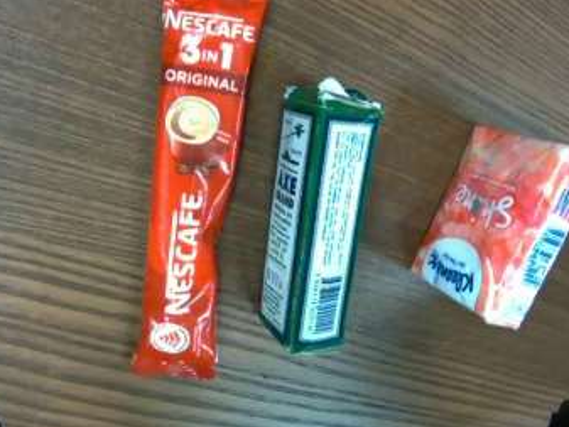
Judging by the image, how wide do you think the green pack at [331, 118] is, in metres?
0.033m
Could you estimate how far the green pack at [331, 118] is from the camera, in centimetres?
18.1cm
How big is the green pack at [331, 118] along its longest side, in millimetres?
99mm
